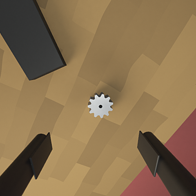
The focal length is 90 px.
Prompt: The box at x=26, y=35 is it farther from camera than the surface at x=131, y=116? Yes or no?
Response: no

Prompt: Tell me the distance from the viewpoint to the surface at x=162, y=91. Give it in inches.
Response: 8.4 in

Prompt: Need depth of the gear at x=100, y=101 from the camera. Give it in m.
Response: 0.191 m

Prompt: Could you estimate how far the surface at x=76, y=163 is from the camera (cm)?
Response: 25.8 cm

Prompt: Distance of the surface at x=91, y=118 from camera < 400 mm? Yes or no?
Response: yes

